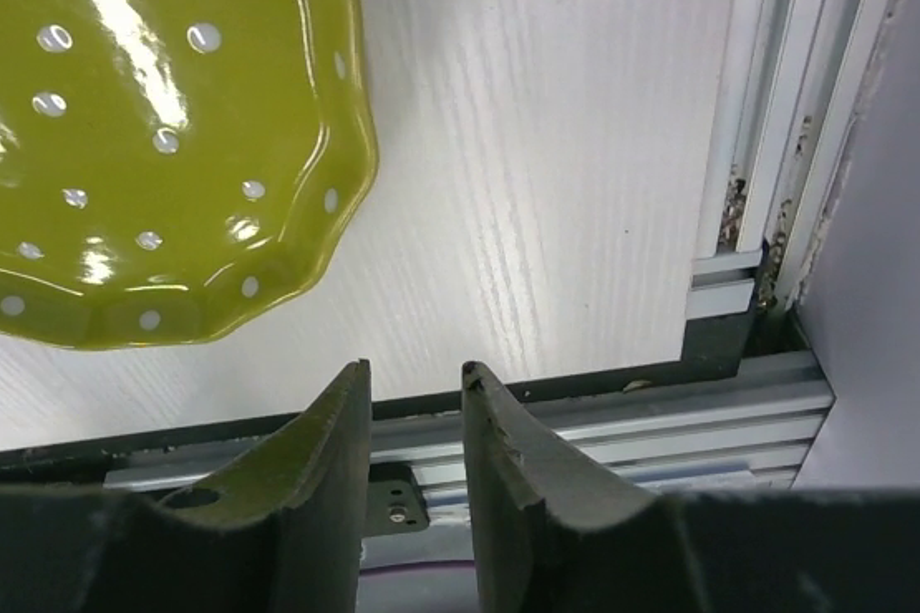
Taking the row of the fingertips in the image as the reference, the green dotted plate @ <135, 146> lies above it.
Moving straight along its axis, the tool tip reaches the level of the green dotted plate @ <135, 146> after 7.3 centimetres.
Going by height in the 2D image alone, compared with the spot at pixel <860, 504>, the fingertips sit higher.
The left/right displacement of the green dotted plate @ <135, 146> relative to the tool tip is 8.3 centimetres left.
